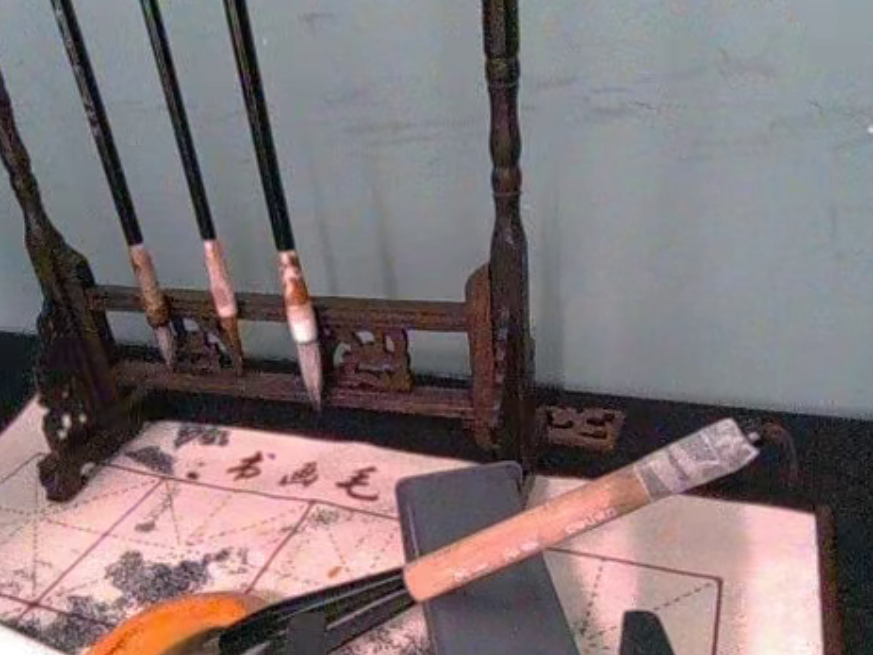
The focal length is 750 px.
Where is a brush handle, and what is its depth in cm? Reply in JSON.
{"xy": [719, 448], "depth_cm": 20.9}
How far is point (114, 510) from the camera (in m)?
0.408
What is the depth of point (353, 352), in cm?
36.4
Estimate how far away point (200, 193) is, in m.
0.333
